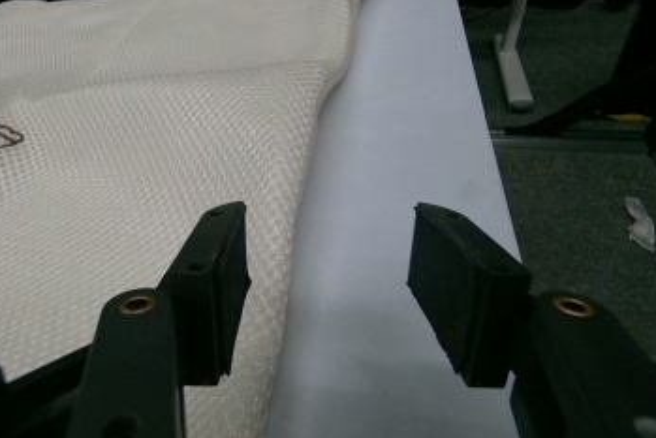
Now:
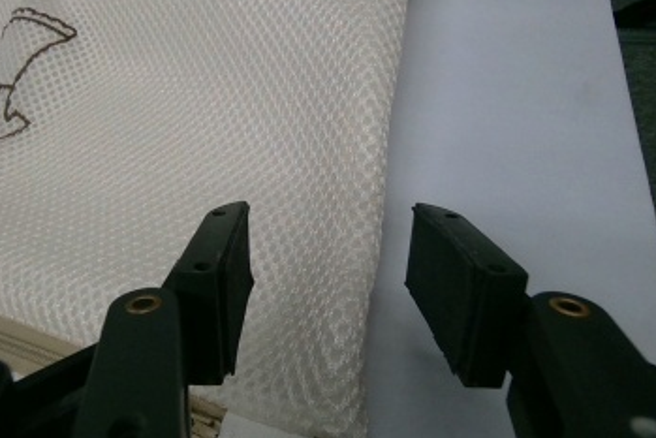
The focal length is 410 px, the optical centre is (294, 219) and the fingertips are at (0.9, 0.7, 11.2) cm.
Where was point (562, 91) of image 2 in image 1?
[450, 187]
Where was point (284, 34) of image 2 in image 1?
[208, 141]
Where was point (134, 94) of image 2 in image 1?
[70, 193]
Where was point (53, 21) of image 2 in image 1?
[2, 128]
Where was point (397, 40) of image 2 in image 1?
[303, 145]
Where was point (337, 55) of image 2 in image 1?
[250, 158]
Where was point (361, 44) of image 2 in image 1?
[270, 149]
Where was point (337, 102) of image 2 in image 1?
[252, 198]
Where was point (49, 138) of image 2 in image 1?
out of view
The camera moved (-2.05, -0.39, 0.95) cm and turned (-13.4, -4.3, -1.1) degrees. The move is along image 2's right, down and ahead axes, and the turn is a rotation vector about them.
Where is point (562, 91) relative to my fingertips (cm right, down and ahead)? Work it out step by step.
Match in image 1: (450, 187)
Lens distortion: small
Corrected for the turn = (450, 187) rotated by (13.4, 4.3, 1.1) degrees = (497, 88)
Shift in x = 497 − 562 = -65 px
Pixels from centre = 497 − 294 = 203 px
Depth = (focal length × move right − pixels from centre × move ahead) ÷ shift = (410 × (-2.05) − 203 × 0.95) ÷ (-65) = (-840.5 − 192.85) ÷ (-65) = -1033.35 ÷ (-65) = 15.9 cm
Right of the camera ≈ 10.6 cm
Down from the camera ≈ -5.0 cm
From the fingertips = (right, down, depth) − fingertips = (10.6, -5.0, 15.9) − (0.9, 0.7, 11.2) = (9.7, -5.7, 4.7) cm
Between the fingers? no
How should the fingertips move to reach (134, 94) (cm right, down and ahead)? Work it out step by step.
Match in image 1: (70, 193)
Lens distortion: small
Corrected for the turn = (70, 193) rotated by (13.4, 4.3, 1.1) degrees = (101, 92)
Shift in x = 101 − 134 = -33 px
Pixels from centre = 101 − 294 = -193 px
Depth = (focal length × move right − pixels from centre × move ahead) ÷ shift = (410 × (-2.05) − (-193) × 0.95) ÷ (-33) = (-840.5 − (-183.35)) ÷ (-33) = -657.15 ÷ (-33) = 19.9 cm
Right of the camera = (x − centre x) × depth ÷ focal length = (134 − 294) × 19.9 ÷ 410 = -7.8 cm
Down from the camera = (y − centre y) × depth ÷ focal length = (94 − 219) × 19.9 ÷ 410 = -6.1 cm
From the fingertips = (right, down, depth) − fingertips = (-7.8, -6.1, 19.9) − (0.9, 0.7, 11.2) = (-8.7, -6.8, 8.7) cm
Between the fingers? no
